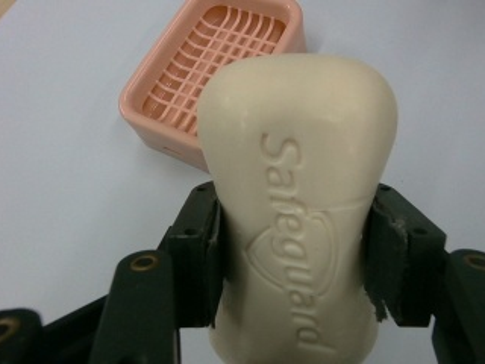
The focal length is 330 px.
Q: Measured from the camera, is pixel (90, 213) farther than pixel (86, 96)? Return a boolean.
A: False
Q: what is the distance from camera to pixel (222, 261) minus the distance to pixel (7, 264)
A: Roughly -0.130 m
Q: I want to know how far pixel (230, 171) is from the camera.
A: Roughly 0.081 m
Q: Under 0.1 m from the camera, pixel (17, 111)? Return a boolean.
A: False
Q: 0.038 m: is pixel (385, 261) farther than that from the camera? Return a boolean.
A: True
